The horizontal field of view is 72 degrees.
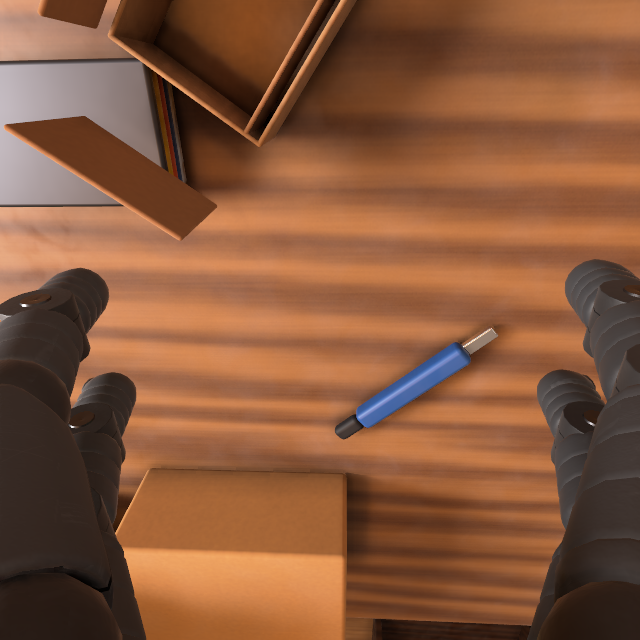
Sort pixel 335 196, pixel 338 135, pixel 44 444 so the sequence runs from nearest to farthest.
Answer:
pixel 44 444
pixel 338 135
pixel 335 196

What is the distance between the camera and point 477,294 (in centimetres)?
36.6

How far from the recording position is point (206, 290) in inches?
14.86

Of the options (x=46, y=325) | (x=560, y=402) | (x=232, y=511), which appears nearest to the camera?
(x=46, y=325)

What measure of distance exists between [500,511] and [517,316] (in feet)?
0.814

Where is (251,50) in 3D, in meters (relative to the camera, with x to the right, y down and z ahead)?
(-0.045, -0.179, 0.289)

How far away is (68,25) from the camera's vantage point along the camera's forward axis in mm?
290

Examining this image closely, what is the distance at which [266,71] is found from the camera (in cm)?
29.4

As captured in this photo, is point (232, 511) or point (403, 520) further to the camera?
point (403, 520)

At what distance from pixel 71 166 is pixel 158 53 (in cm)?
12.1

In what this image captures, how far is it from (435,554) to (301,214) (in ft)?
1.447

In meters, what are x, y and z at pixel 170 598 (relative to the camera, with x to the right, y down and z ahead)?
(-0.146, 0.272, 0.426)

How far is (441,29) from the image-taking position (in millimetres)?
281

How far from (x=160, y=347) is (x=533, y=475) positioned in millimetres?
403

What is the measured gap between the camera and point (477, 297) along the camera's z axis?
368 millimetres

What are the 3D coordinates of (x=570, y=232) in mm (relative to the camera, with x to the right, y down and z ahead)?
(194, -68, 338)

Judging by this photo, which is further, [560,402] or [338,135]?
[338,135]

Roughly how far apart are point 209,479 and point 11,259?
281 mm

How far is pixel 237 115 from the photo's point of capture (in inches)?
11.09

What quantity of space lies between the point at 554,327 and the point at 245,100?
1.016ft

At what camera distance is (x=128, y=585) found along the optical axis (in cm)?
8.5

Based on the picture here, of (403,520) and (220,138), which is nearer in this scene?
(220,138)

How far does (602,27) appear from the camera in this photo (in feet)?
0.906
